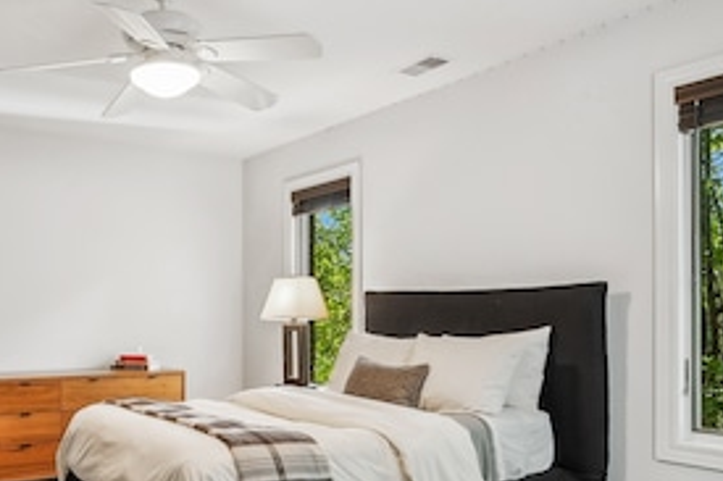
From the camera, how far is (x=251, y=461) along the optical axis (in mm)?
2481

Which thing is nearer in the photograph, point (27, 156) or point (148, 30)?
point (148, 30)

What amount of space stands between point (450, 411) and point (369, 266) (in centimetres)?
185

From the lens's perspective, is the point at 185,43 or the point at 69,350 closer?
the point at 185,43

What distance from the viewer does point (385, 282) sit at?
508cm

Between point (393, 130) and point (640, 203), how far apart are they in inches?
72.6

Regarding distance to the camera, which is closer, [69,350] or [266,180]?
[69,350]

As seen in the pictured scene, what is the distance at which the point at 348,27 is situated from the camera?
3.75 metres

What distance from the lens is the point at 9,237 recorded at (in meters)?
5.08

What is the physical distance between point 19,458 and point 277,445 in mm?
2817

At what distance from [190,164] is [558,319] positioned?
11.6 feet

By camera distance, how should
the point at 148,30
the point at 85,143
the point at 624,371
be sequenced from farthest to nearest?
the point at 85,143 → the point at 624,371 → the point at 148,30

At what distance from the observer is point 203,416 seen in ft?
10.3

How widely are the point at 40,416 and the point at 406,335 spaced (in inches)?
100

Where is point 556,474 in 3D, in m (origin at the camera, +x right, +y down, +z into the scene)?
(0.92, 1.16, 3.65)

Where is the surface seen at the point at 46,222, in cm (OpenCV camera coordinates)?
(-245, -15, 528)

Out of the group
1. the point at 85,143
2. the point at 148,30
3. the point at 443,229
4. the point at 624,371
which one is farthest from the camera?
the point at 85,143

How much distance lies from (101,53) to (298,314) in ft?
7.11

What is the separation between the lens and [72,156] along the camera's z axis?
18.0 feet

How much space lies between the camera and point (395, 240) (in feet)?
16.5

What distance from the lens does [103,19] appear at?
3.42 m

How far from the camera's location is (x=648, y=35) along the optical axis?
3.85 metres

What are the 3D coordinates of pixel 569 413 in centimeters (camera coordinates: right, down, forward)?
(99, 88, 375)
